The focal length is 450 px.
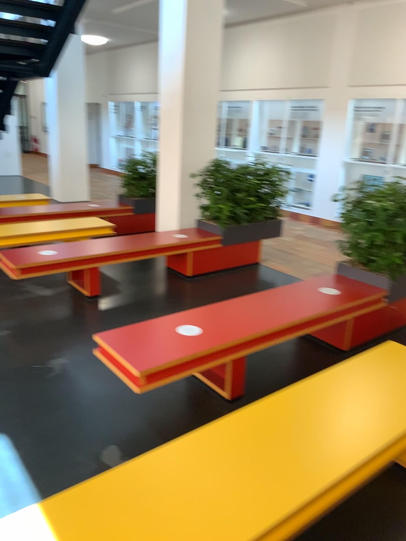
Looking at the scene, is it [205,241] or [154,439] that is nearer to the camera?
[154,439]

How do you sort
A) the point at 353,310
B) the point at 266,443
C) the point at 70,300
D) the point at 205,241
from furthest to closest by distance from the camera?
the point at 205,241
the point at 70,300
the point at 353,310
the point at 266,443

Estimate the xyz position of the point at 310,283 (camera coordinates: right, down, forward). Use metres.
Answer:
(0.87, 0.15, 3.61)

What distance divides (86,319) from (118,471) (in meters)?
2.39

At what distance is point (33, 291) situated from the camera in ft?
14.3

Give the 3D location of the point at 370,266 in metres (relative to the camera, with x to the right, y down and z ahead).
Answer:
(1.36, 0.01, 3.65)

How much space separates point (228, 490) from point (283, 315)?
1.60m

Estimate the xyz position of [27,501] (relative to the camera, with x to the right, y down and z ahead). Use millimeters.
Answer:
(-764, 1034, 1968)

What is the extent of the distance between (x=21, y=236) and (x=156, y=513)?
13.0 feet

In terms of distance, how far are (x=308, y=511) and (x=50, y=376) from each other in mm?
1955

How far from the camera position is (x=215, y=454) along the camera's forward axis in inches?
65.9

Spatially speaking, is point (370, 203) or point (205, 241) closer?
point (370, 203)

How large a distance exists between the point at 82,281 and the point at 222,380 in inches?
78.7

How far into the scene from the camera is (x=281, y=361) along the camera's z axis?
3217 mm

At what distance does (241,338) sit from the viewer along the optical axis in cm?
265

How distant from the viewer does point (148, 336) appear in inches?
103

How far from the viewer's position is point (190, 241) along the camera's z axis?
15.8ft

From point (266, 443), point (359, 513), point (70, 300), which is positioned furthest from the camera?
point (70, 300)

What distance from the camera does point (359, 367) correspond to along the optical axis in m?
2.33

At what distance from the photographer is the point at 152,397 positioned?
2746 mm

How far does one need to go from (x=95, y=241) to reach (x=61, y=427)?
96.5 inches

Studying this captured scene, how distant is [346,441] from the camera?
5.80 ft

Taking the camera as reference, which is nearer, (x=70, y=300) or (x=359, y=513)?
(x=359, y=513)
